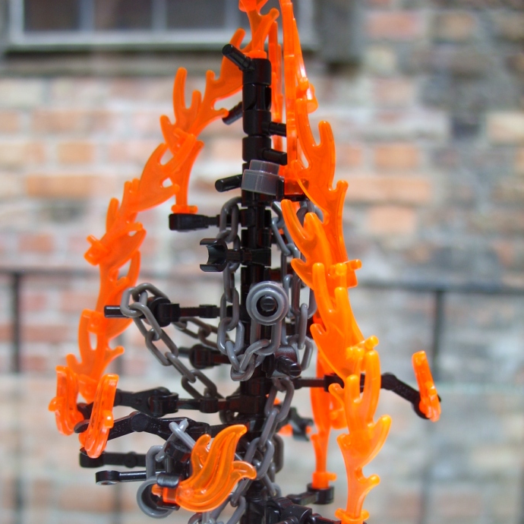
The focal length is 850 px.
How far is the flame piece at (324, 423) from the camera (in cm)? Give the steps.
Opposite edges: (318, 353), (318, 489)
Real span ~ 2.8 cm
Span in the image = 489 - 353 = 136 px
Distance = focal length * real span / span in the image = 850 * 2.8 / 136 = 17.5 cm
